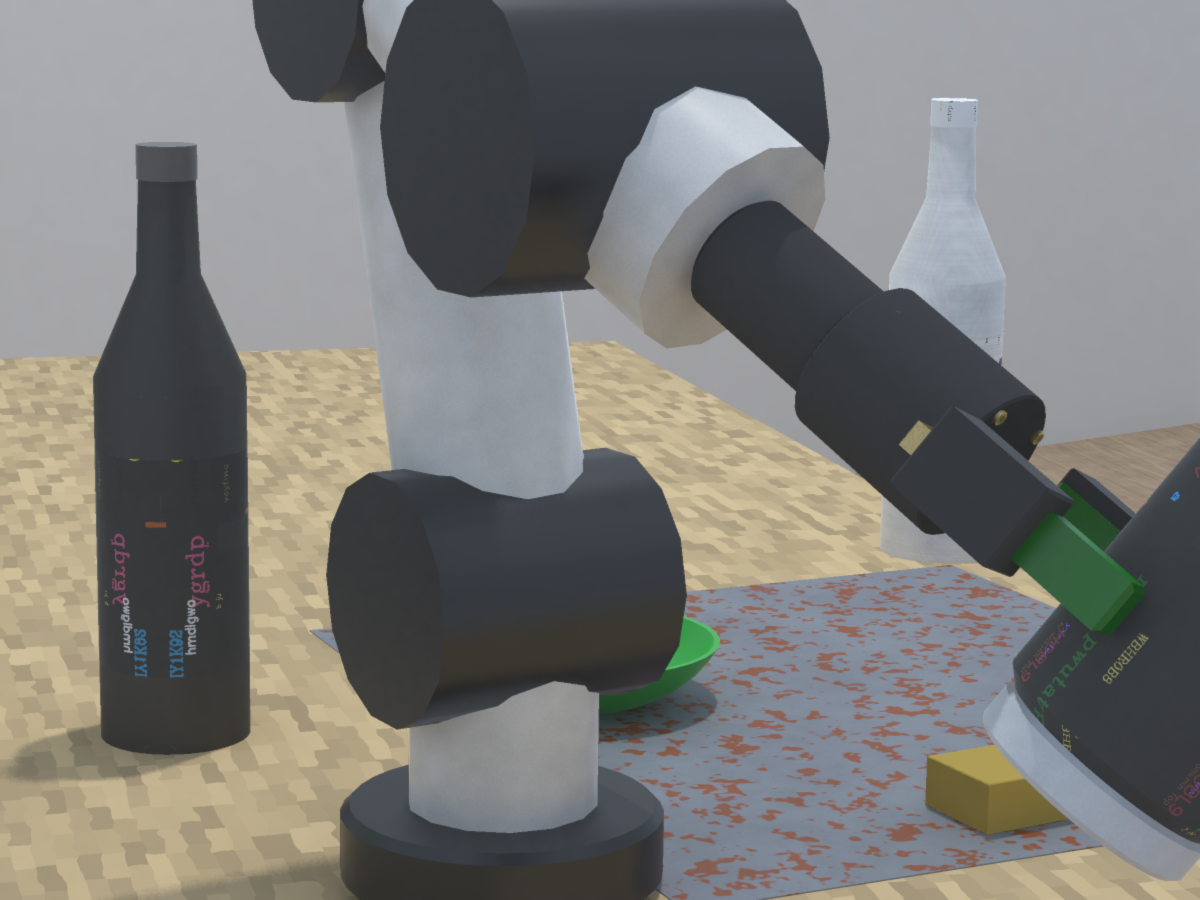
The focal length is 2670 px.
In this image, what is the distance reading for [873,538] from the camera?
1.830 meters

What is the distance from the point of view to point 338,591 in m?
1.150

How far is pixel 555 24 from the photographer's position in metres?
0.866

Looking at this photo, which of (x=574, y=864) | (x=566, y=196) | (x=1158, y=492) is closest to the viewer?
(x=1158, y=492)

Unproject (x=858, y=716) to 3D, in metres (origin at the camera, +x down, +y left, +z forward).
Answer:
(0.141, -0.137, 1.416)

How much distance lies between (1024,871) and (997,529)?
466 mm

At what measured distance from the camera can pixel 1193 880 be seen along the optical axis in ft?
3.876

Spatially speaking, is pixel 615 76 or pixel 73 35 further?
pixel 73 35

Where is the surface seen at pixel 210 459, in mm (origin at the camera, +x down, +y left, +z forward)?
(5, 192, 1315)

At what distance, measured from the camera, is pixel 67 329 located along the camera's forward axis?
4501mm

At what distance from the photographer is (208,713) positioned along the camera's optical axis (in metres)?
1.339

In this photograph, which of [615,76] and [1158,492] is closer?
[1158,492]

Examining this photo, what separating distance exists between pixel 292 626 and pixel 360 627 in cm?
45.4

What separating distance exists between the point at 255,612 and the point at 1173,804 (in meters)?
0.929

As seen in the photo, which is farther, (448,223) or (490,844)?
(490,844)

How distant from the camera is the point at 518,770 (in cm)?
111.9

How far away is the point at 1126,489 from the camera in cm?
552.3

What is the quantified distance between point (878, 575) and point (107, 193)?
9.851 ft

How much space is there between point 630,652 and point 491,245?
0.294 m

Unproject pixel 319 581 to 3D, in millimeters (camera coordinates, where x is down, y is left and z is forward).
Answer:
(83, 177, 1689)

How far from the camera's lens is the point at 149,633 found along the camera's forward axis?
1.324 m

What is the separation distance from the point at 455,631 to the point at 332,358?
1.490 meters

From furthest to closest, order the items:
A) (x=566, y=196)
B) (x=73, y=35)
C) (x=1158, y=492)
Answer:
(x=73, y=35), (x=566, y=196), (x=1158, y=492)
